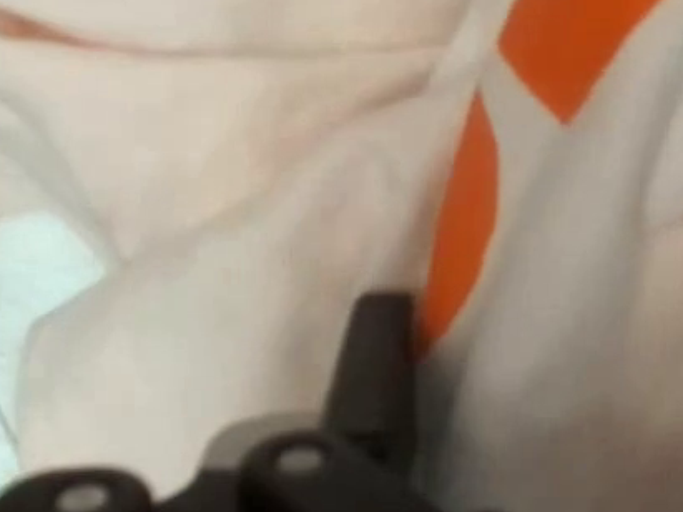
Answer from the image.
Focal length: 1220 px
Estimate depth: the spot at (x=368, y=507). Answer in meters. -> I'd say 0.109 meters.
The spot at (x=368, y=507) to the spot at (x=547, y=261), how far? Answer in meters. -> About 0.041 meters, straight-line.
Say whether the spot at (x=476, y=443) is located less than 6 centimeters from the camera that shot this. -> No
